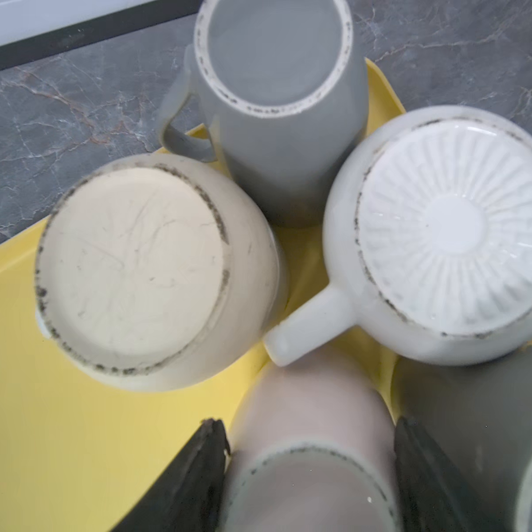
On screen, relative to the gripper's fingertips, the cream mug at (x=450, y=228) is higher.
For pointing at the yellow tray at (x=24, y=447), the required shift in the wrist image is down.
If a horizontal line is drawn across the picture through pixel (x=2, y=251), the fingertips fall below it.
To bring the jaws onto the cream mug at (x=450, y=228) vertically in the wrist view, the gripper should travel 5.2 centimeters up.
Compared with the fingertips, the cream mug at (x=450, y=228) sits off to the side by 5.0 centimeters to the right.
